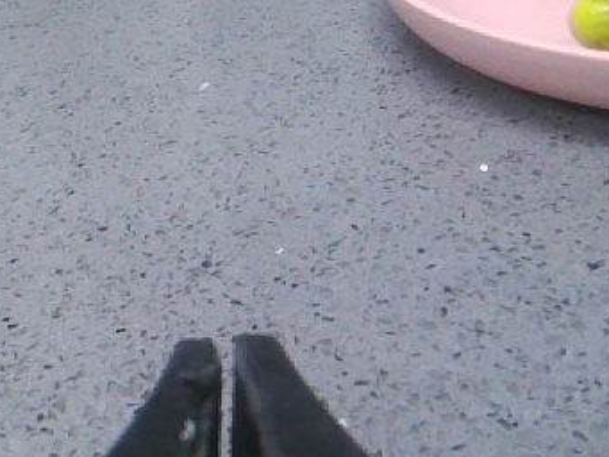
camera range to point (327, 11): 33 cm
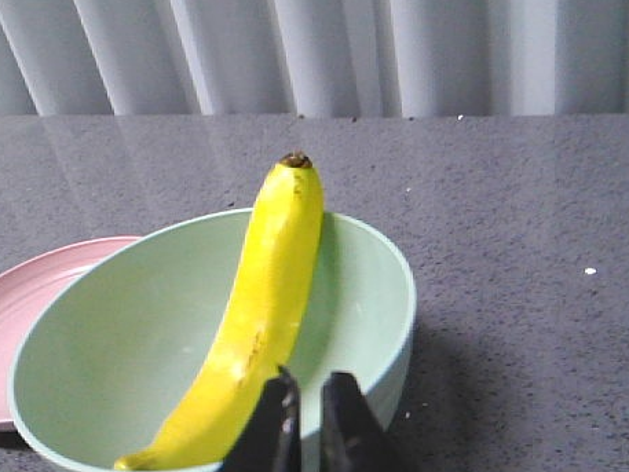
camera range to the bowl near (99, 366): 37 cm
